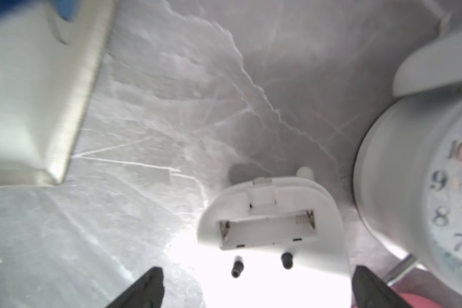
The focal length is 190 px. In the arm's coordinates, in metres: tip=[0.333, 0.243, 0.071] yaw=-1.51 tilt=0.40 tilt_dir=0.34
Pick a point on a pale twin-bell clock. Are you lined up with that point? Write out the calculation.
Pale twin-bell clock: at (446, 184)
Spot straight below the gripper: (254, 276)
Error right in the picture ~ 0.091 m
Error up in the picture ~ 0.044 m
Picture right, in the arm's axes = (cos(yaw), sin(yaw)) = (cos(-1.51), sin(-1.51)) = (0.061, -0.998)
Picture up, in the arm's axes = (-sin(yaw), cos(yaw)) = (0.998, 0.061)
Move = error right * picture right + error up * picture up = 0.091 * (0.061, -0.998) + 0.044 * (0.998, 0.061) = (0.049, -0.088) m
Goal = tip + move = (0.333, 0.243) + (0.049, -0.088) = (0.382, 0.155) m
Distance to move = sqrt(0.049**2 + (-0.088)**2) = 0.101 m
Lined up (within 0.02 m)? 0.101 >= 0.02, so no
